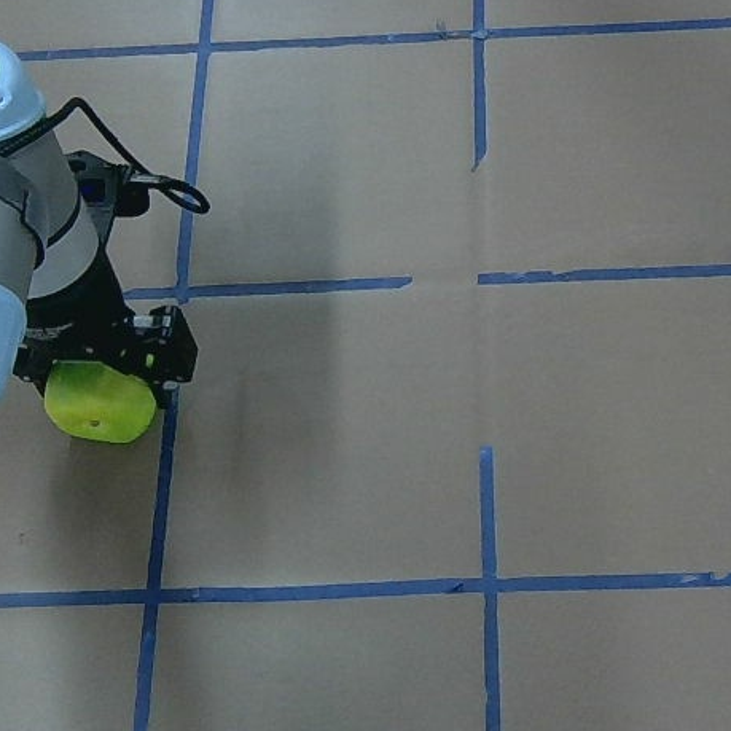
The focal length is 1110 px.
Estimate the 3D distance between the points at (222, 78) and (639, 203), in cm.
38.1
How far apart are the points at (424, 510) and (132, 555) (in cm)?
21.5
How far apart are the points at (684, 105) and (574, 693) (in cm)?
48.2
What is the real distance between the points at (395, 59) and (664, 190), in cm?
26.4
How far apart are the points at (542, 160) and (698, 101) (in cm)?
14.4
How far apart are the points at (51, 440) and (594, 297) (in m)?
0.430
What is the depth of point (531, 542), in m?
0.795
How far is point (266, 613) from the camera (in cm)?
78.3
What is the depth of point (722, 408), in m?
0.830
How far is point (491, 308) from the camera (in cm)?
87.1
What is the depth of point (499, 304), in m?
0.871
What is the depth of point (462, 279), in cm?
88.3
